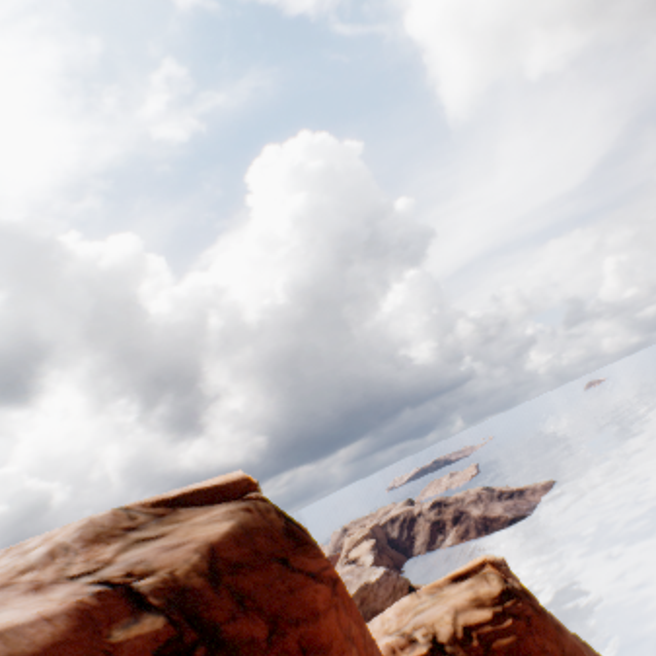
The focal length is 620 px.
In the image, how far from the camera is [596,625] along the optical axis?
60.1 meters

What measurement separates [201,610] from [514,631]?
19507 millimetres

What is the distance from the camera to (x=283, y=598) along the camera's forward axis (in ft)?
37.8

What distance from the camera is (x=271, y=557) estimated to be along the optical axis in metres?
12.7

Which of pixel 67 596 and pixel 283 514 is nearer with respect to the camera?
pixel 67 596

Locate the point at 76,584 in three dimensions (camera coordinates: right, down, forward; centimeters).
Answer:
(-398, 429, 1078)

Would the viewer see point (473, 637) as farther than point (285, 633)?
Yes

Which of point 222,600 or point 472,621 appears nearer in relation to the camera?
point 222,600

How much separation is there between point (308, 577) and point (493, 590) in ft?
63.2

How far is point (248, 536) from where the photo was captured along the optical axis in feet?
42.9

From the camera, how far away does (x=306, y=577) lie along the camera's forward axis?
12.3m

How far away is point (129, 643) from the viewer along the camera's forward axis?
9107 mm

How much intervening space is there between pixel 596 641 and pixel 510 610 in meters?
40.4

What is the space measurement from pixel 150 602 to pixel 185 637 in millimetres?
912

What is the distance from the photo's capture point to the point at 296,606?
11.5 metres

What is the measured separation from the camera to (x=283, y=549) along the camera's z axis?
1308 centimetres

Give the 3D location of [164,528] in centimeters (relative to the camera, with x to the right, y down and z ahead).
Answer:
(-318, 416, 1313)

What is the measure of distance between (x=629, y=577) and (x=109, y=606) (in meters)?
73.9

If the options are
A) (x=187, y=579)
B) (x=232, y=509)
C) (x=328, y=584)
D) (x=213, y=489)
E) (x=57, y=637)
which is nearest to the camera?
(x=57, y=637)

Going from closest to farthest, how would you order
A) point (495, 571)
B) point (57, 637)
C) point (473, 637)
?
point (57, 637) < point (473, 637) < point (495, 571)

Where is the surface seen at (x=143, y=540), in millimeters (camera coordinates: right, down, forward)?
(-3445, 4202, 12590)

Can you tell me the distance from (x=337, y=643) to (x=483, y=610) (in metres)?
17.8

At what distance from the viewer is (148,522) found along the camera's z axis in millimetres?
13345
